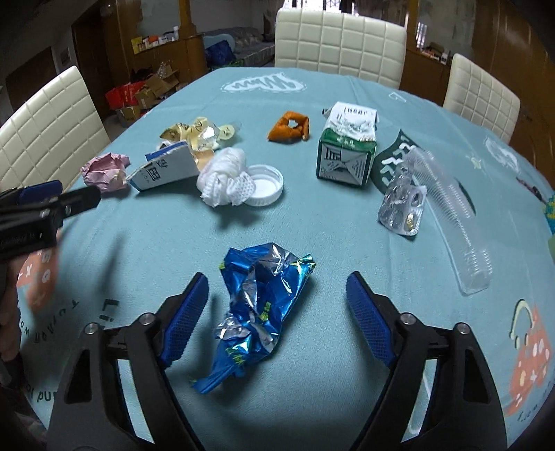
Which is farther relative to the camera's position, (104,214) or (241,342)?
(104,214)

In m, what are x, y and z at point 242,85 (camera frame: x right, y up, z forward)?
(-0.069, 0.274, 0.361)

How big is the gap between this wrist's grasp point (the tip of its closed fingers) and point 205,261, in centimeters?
5.3

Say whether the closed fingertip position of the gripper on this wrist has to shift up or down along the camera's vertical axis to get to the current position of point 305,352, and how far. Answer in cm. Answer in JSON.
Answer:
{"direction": "down", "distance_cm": 3.8}

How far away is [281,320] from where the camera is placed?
0.100 metres

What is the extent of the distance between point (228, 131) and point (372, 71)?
0.542 m

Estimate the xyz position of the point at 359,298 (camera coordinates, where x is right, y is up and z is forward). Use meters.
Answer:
(0.042, -0.039, 0.099)

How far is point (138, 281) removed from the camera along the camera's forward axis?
0.130 m

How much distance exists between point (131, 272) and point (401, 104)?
1.664ft

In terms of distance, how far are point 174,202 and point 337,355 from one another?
17.4 centimetres

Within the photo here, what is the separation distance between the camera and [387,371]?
9.4 centimetres

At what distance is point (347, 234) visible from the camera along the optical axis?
155 mm

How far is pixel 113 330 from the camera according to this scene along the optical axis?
0.064m

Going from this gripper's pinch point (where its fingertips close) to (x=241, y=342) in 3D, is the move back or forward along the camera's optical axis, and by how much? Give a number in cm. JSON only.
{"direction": "back", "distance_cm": 4.3}

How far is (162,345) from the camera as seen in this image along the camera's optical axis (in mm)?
61

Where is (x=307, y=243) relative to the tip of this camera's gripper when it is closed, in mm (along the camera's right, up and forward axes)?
(21, 22, 21)

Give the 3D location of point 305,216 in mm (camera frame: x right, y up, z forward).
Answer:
(22, 5, 165)

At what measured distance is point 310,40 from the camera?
45.4 cm

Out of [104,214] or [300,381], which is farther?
[104,214]

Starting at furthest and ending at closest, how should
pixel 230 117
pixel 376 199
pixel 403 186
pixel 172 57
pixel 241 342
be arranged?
pixel 172 57, pixel 230 117, pixel 376 199, pixel 403 186, pixel 241 342

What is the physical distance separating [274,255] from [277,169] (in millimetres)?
106

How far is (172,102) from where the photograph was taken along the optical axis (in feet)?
1.089

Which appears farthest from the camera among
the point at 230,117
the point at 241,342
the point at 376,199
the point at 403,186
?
the point at 230,117

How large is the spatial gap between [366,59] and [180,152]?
62.2 cm

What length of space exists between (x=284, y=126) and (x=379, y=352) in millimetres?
216

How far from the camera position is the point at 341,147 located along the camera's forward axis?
0.520ft

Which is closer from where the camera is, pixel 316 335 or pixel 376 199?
pixel 316 335
